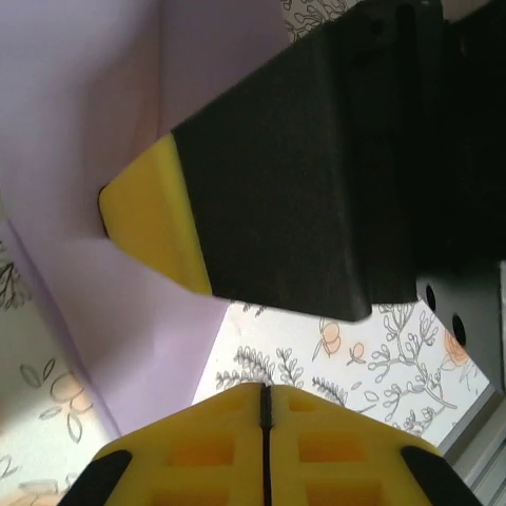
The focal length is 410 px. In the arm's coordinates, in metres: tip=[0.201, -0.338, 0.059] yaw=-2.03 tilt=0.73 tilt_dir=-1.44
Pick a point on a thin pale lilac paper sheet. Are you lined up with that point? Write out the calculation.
Thin pale lilac paper sheet: pixel (65, 84)
Spot straight below the gripper: (178, 355)
Error right in the image ≈ -0.031 m
Error up in the image ≈ 0.078 m
Image right, in the arm's axes = (cos(yaw), sin(yaw)) = (cos(-2.03), sin(-2.03)) = (-0.443, -0.896)
Image up, in the arm's axes = (-sin(yaw), cos(yaw)) = (0.896, -0.443)
Move = error right * image right + error up * image up = -0.031 * (-0.443, -0.896) + 0.078 * (0.896, -0.443) = (0.084, -0.007) m
New position = tip + move = (0.201, -0.338) + (0.084, -0.007) = (0.285, -0.345) m
Length of the move = sqrt(0.084^2 + (-0.007)^2) = 0.084 m
Lined up (within 0.02 m)? 0.084 >= 0.02, so no
